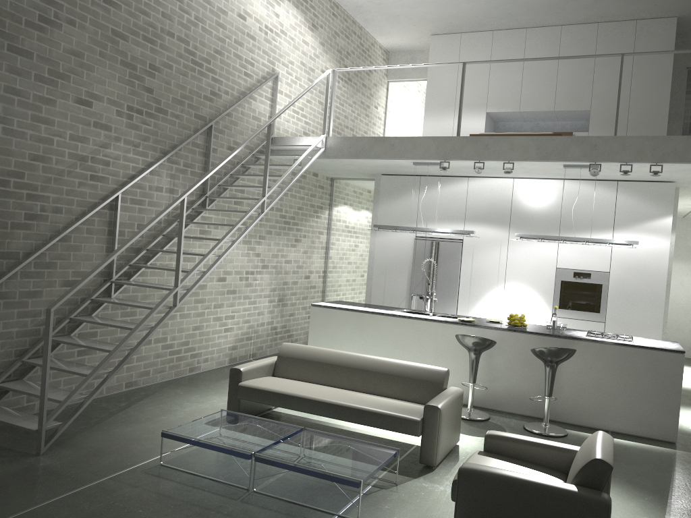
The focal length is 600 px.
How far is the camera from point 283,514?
3.90m

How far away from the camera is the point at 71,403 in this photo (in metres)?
5.89

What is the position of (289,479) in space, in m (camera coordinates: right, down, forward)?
(-0.42, 1.66, 4.50)

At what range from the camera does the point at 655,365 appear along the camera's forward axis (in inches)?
249

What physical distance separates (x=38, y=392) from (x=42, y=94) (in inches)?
103

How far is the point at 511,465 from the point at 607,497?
2.66 feet

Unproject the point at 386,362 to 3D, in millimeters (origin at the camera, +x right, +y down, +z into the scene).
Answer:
(397, 1008, 5826)

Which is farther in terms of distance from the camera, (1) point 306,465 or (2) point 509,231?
(2) point 509,231

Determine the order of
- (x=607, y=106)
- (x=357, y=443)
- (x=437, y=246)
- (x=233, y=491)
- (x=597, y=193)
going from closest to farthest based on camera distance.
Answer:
(x=233, y=491) → (x=357, y=443) → (x=597, y=193) → (x=437, y=246) → (x=607, y=106)

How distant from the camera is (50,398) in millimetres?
4820

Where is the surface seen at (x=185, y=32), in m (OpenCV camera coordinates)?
(-1.87, -2.63, 6.96)

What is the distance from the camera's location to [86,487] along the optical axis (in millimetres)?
4069

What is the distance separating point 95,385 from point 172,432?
6.84 ft

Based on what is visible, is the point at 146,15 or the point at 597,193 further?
the point at 597,193

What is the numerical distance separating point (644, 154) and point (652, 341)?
213cm

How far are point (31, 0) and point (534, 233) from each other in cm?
674

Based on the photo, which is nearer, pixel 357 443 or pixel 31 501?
pixel 31 501

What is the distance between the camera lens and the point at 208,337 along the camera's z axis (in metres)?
7.84

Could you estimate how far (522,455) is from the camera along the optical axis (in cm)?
414

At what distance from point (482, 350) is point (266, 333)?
12.3ft

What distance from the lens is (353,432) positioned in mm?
5750

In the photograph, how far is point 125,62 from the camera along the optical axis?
244 inches

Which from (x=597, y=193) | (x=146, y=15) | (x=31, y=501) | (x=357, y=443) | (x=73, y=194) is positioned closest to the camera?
(x=31, y=501)
